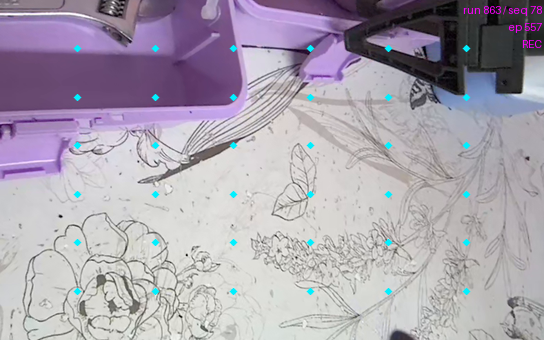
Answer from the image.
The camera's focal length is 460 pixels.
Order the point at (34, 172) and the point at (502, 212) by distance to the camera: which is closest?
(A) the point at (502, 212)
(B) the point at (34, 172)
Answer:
(B)
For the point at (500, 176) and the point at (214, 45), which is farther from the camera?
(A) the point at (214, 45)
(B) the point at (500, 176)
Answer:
(B)
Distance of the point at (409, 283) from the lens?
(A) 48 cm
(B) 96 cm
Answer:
(A)
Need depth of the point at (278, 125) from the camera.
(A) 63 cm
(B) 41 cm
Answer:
(B)
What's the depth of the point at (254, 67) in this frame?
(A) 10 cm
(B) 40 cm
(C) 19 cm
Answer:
(B)
